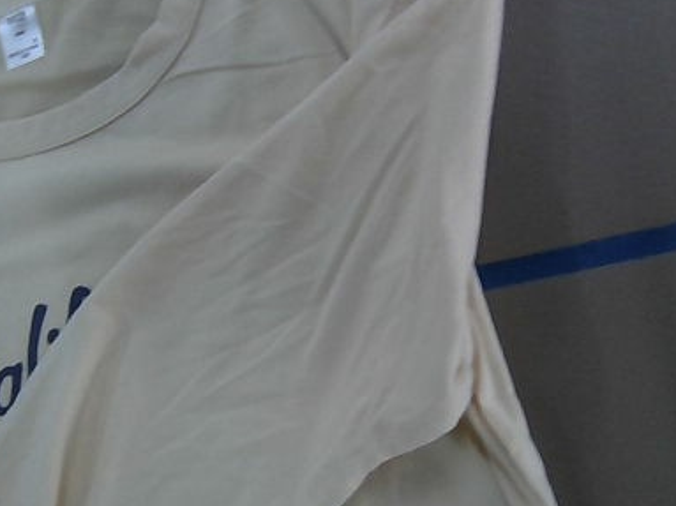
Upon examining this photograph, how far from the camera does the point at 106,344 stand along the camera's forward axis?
1.129 ft

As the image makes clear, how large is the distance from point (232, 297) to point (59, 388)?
0.09m

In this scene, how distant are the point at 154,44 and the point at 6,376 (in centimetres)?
16.2

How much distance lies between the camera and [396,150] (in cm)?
31.3

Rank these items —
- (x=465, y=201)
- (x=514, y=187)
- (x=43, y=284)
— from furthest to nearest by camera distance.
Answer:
(x=43, y=284), (x=514, y=187), (x=465, y=201)

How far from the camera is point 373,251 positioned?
312 millimetres

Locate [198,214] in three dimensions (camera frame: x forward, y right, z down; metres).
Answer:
(0.339, -0.058, -0.016)

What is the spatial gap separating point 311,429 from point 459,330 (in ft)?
0.25

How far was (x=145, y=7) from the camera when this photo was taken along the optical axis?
364mm

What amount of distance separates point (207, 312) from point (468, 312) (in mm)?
107

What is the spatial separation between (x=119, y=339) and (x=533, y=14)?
21.2 cm

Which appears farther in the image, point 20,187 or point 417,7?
point 20,187

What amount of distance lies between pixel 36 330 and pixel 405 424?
0.582 feet

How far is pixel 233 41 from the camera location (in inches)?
13.80

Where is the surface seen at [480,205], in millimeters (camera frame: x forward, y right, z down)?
(316, 55, -18)

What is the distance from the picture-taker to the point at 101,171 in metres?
0.36

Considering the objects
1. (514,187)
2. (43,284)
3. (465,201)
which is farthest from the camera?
(43,284)

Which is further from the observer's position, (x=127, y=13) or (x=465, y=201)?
(x=127, y=13)

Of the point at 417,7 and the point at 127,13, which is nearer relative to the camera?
the point at 417,7

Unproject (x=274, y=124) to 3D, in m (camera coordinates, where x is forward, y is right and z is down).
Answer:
(0.340, -0.026, -0.053)

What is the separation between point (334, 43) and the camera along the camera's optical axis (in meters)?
0.34

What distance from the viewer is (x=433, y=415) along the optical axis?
27.9 cm

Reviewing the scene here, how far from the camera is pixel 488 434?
29.4cm
